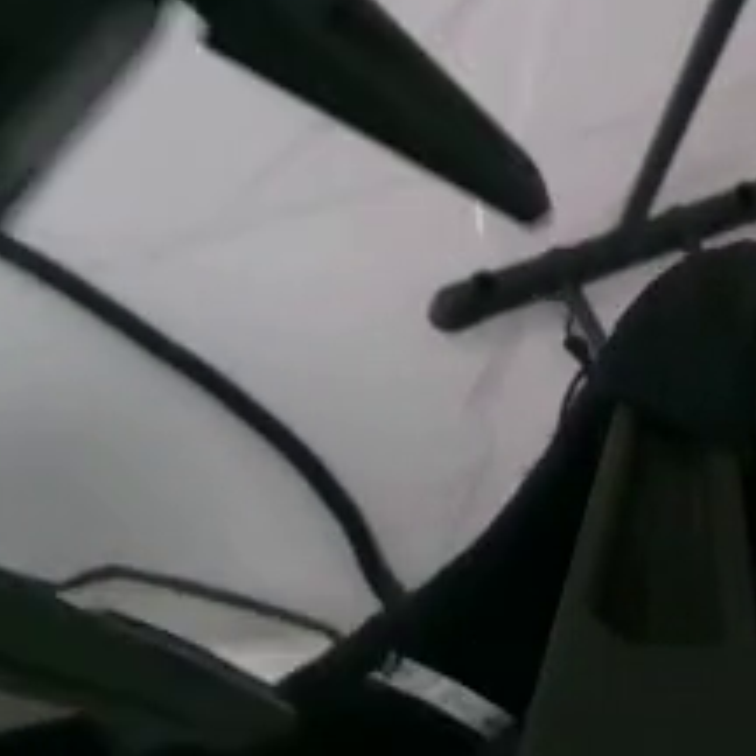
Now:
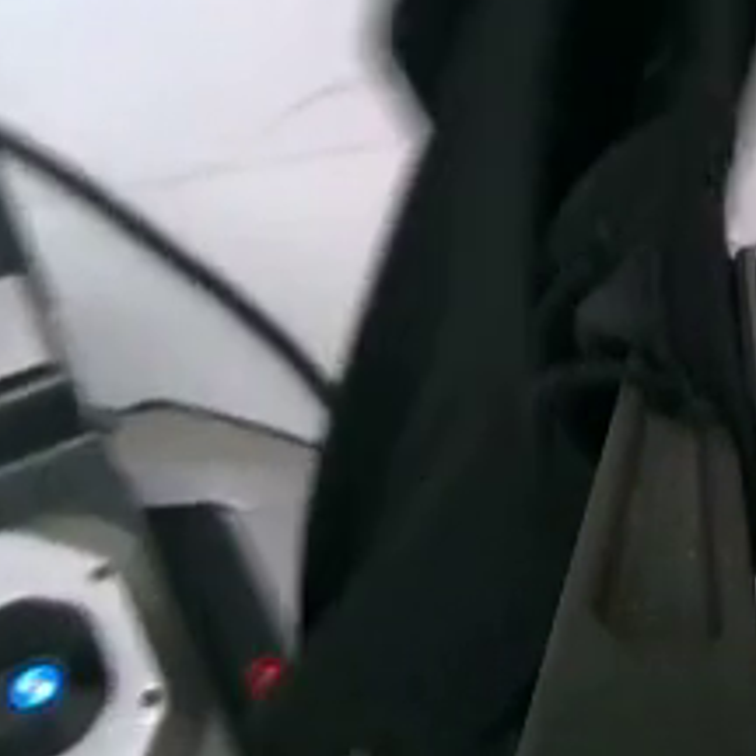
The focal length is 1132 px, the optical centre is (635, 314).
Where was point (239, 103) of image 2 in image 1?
[211, 159]
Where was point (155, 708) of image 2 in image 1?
out of view
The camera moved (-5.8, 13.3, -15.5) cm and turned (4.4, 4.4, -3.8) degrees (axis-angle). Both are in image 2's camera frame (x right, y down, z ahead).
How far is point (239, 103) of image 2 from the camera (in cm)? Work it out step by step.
Match in image 1: (211, 159)
Lens distortion: small
Corrected for the turn = (211, 159) rotated by (-4.4, -4.4, 3.8) degrees = (122, 212)
Parallax in x = 122 - 239 = -117 px
Pixels from centre = 122 - 635 = -513 px
Depth = (focal length * move right - pixels from centre * move ahead) / parallax = (1132 * (-5.8) - (-513) * (-15.5)) / (-117) = (-6565.6 - 7951.5) / (-117) = -14517.1 / (-117) = 124.1 cm
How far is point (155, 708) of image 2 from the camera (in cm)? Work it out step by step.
Match in image 1: out of view, so can't triangulate
Depth ~ 47.6 cm
